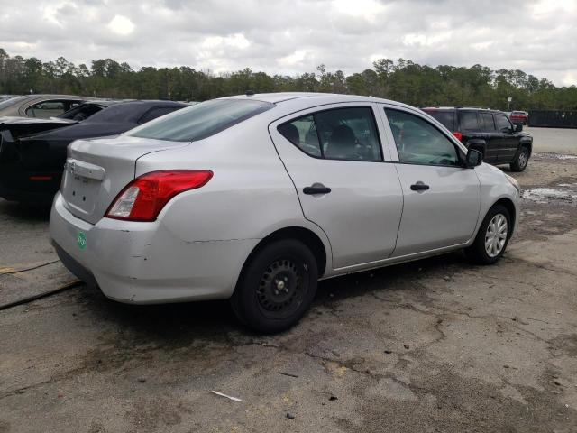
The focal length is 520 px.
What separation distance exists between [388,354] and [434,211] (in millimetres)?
1570

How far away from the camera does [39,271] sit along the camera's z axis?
4.73 metres

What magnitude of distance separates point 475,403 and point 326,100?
7.65 ft

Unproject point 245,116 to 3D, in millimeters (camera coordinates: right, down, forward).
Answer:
(-295, -687, 3596)

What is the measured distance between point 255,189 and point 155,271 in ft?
2.59

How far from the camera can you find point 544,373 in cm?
327

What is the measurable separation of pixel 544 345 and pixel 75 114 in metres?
7.68

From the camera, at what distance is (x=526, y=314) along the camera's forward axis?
13.9 feet

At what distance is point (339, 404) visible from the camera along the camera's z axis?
2.83 metres

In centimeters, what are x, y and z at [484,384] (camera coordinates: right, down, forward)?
(117, 100, 310)

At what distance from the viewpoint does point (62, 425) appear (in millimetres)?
2549

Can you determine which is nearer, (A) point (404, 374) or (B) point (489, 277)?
(A) point (404, 374)

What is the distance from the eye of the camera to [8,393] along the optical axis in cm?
280

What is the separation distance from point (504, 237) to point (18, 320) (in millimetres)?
4658

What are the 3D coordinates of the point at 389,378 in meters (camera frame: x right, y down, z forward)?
(0.60, 0.97, 3.13)

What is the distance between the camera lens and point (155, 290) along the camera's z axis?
3078mm

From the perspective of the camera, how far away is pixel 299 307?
3.70 metres

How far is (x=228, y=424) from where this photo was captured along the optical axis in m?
2.62

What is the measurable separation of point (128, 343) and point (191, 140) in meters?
1.39

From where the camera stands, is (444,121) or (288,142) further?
(444,121)

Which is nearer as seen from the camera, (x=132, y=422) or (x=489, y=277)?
(x=132, y=422)

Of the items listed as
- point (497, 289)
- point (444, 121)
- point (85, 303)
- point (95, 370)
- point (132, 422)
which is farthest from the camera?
point (444, 121)

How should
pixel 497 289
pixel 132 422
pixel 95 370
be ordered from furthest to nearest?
pixel 497 289, pixel 95 370, pixel 132 422
